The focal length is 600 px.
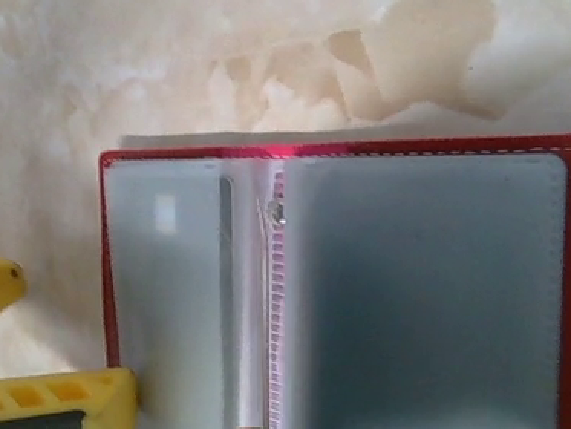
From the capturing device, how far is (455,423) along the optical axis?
4.36 inches

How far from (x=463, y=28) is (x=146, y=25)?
11.1 centimetres

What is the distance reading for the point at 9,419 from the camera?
137mm

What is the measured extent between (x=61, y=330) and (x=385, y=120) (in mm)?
165

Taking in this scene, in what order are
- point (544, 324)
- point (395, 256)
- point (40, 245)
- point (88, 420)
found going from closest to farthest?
point (544, 324) → point (395, 256) → point (88, 420) → point (40, 245)

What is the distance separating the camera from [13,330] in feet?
0.879

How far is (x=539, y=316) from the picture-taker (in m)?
0.100

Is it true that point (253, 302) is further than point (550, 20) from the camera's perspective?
Yes

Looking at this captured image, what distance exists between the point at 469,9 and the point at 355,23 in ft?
0.090

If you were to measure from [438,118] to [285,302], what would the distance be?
5.3 cm

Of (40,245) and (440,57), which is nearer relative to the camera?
(440,57)

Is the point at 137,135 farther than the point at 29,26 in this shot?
No

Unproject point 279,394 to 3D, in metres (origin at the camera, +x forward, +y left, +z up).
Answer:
(0.143, 0.002, -0.043)

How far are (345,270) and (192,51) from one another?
0.286 ft

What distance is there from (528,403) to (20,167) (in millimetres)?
230

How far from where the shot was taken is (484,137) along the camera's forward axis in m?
0.116

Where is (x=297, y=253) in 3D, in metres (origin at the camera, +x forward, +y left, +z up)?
(0.138, -0.003, -0.009)

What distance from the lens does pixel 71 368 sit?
23.1cm

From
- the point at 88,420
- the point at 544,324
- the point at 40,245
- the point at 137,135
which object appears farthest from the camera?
the point at 40,245

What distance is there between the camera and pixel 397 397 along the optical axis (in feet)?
0.392

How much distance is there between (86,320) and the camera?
222mm

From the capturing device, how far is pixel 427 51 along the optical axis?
0.125 metres

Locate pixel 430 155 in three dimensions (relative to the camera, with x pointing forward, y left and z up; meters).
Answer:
(0.117, -0.028, 0.011)
